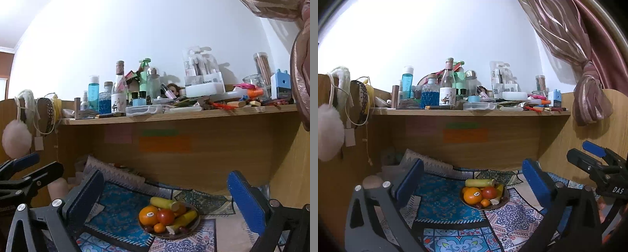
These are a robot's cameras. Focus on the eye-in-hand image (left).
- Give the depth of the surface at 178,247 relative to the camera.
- Approx. 27.3 centimetres
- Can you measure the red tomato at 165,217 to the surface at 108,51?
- Approx. 72.0 centimetres
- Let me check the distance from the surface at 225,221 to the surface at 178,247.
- Approx. 17.7 centimetres
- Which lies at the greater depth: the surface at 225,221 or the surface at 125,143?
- The surface at 125,143
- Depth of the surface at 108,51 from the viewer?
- Approx. 63.3 centimetres
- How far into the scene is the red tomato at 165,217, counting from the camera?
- Approx. 33.7 centimetres
